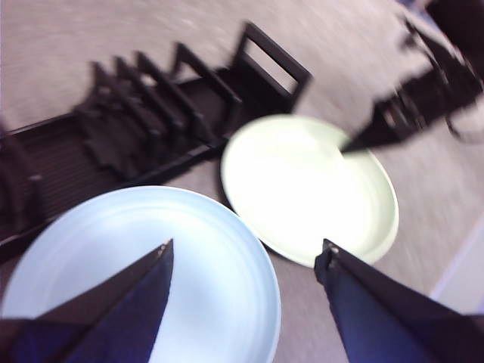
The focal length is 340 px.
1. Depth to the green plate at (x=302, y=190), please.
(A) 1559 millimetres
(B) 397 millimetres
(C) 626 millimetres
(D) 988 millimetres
B
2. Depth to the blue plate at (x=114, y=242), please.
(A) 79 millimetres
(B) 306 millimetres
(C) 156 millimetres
B
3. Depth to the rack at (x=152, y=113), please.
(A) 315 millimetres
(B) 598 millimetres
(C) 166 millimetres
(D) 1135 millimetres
A
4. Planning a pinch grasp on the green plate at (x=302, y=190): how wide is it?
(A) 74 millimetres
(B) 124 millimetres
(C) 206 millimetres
C
